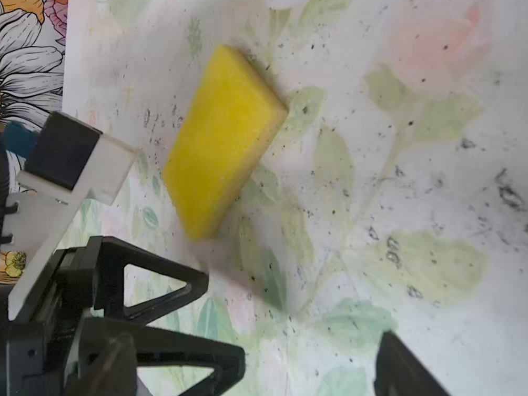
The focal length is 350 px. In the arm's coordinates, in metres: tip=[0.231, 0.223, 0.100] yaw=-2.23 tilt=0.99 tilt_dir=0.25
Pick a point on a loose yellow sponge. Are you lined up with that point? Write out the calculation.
Loose yellow sponge: at (223, 139)
Where the gripper would land, going straight down: (413, 285)
Error right in the picture ≈ -0.116 m
Error up in the picture ≈ 0.068 m
Picture right, in the arm's axes = (cos(yaw), sin(yaw)) = (cos(-2.23), sin(-2.23)) = (-0.612, -0.790)
Picture up, in the arm's axes = (-sin(yaw), cos(yaw)) = (0.790, -0.612)
Move = error right * picture right + error up * picture up = -0.116 * (-0.612, -0.790) + 0.068 * (0.790, -0.612) = (0.125, 0.050) m
Goal = tip + move = (0.231, 0.223) + (0.125, 0.050) = (0.356, 0.273) m
Distance to move = sqrt(0.125^2 + 0.050^2) = 0.135 m
Lined up (within 0.02 m)? 0.135 >= 0.02, so no
